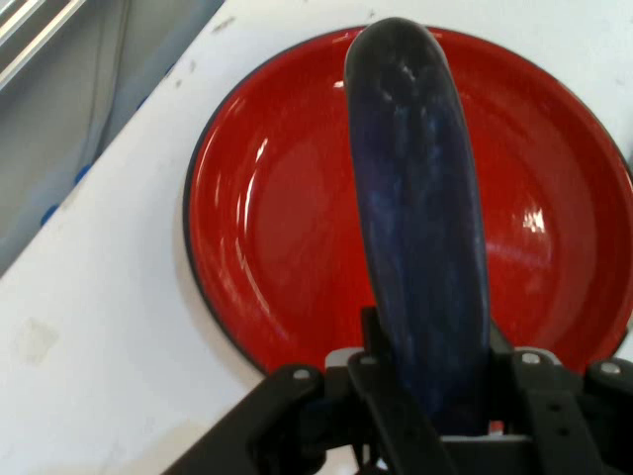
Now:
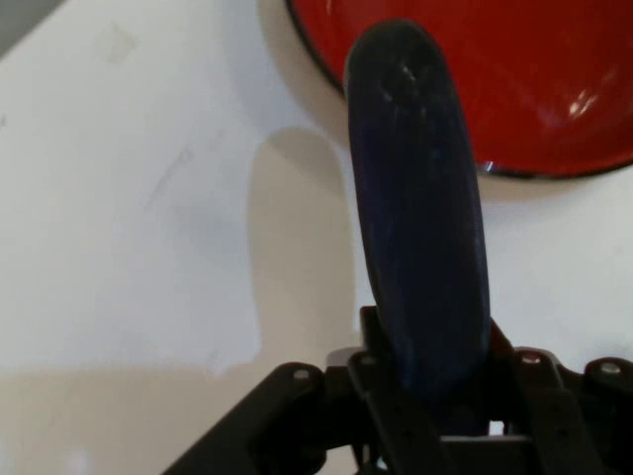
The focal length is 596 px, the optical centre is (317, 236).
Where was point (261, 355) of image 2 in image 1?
out of view
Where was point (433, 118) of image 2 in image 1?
moved
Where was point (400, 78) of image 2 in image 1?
moved
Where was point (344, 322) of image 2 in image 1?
out of view
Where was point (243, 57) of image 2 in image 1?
[161, 334]
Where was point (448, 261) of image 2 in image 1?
moved
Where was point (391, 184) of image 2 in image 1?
moved
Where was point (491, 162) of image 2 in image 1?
hidden
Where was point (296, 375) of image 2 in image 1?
on the gripper
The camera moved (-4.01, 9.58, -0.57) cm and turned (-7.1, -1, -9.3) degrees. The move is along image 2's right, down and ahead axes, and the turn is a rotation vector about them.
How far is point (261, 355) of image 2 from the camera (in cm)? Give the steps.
Same point in image 1: out of view, so can't triangulate
Estimated depth: about 28.0 cm
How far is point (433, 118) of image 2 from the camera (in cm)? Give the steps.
Same point in image 1: it moved, so can't triangulate
Estimated depth: about 14.6 cm
